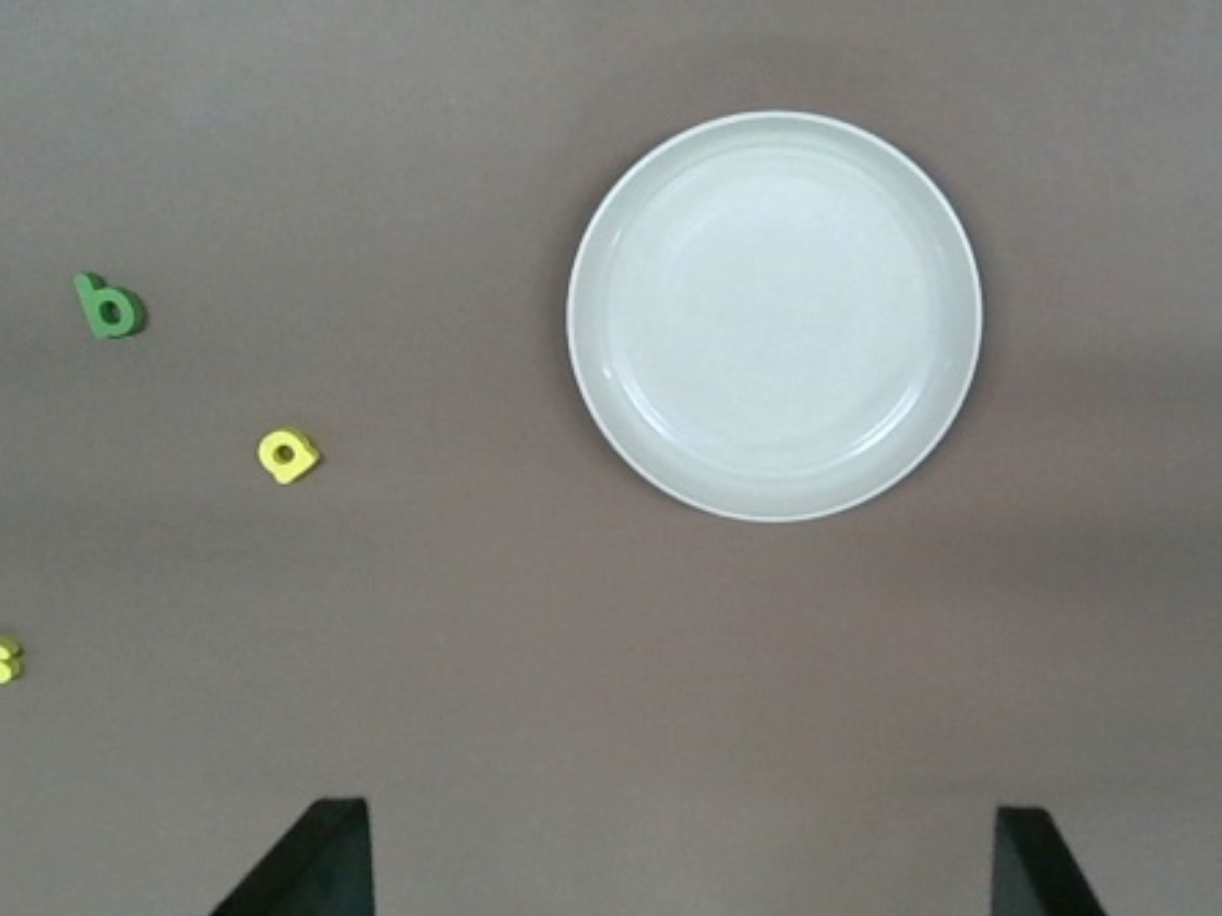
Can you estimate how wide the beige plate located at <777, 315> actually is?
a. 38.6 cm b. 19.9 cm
b. 19.9 cm
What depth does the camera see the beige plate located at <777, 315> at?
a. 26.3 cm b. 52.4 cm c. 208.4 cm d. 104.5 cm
b. 52.4 cm
